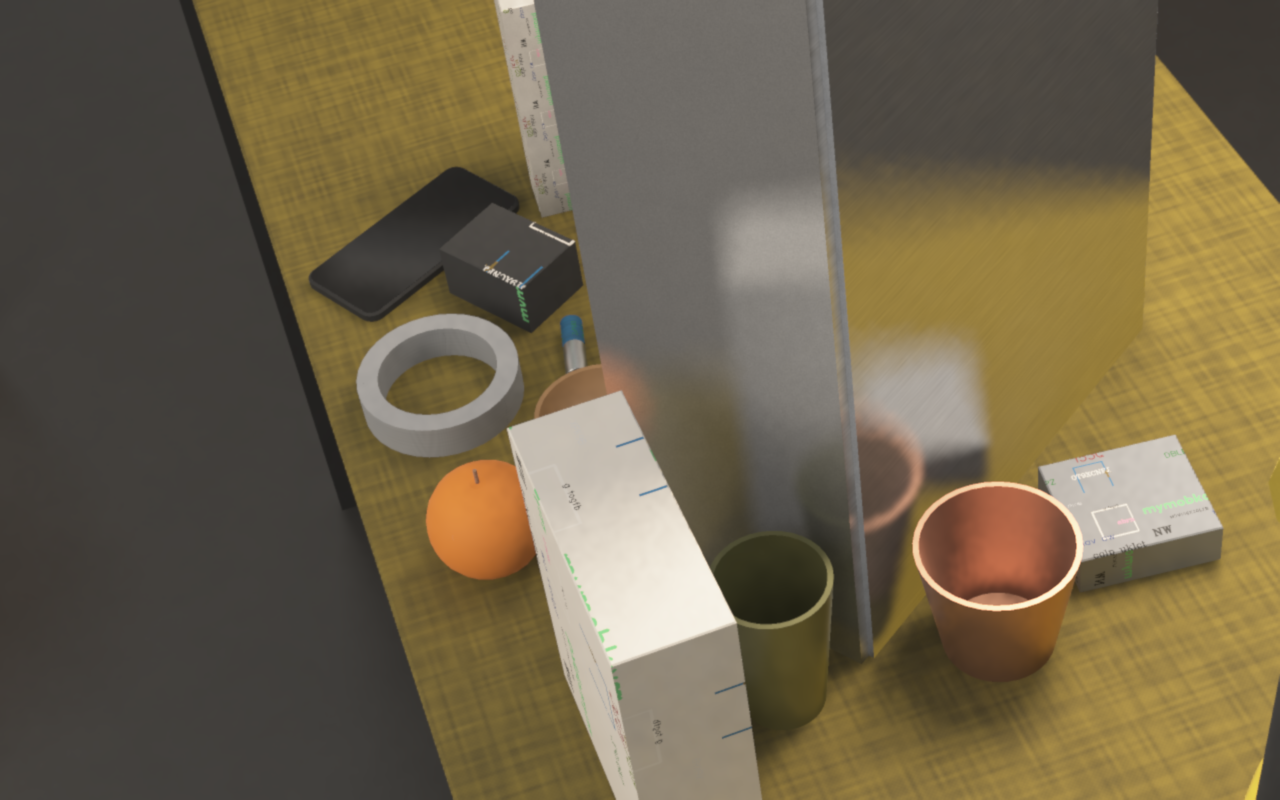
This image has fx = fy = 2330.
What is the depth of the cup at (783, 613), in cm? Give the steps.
Actual span: about 11.0 cm
Edge pixels: (761, 532), (812, 719)
Span in pixels = sqrt((812 - 761)^2 + (719 - 532)^2) = 194 px
Distance = focal length * actual span / span in pixels = 2330 * 11.0 / 194 = 132.1 cm
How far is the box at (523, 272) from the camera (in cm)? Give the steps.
Actual span: about 8.6 cm
Edge pixels: (453, 237), (571, 296)
Span in pixels = sqrt((571 - 453)^2 + (296 - 237)^2) = 132 px
Distance = focal length * actual span / span in pixels = 2330 * 8.6 / 132 = 151.8 cm
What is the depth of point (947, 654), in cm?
128.6
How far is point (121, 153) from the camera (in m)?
2.83
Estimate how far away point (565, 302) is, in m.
1.53
